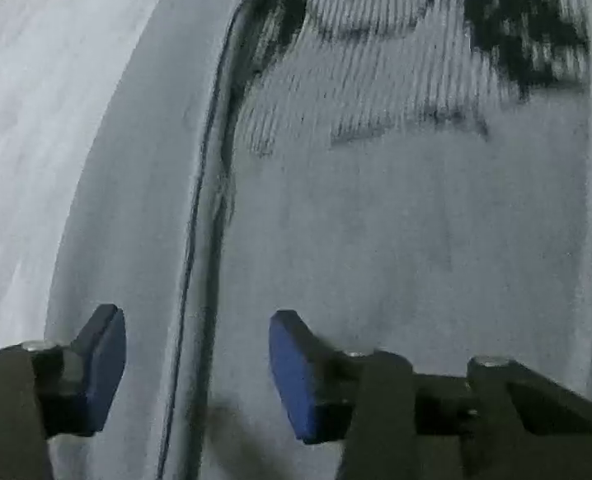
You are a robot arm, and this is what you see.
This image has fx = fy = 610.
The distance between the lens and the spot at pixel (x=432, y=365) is 0.15 m.
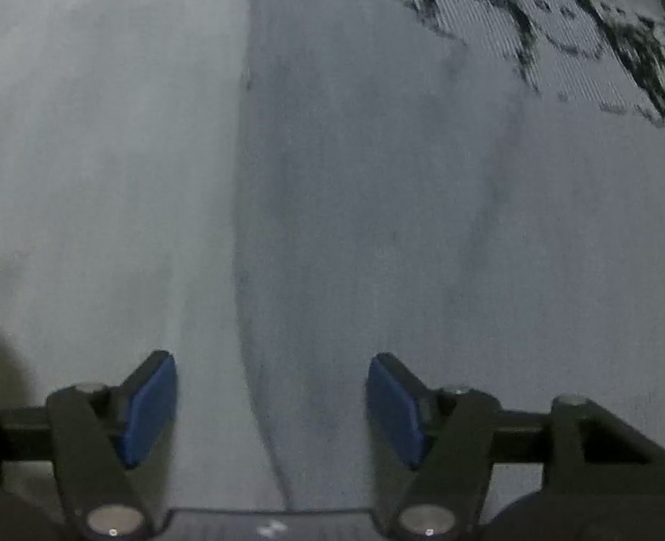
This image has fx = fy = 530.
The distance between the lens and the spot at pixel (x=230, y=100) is 0.20 m.
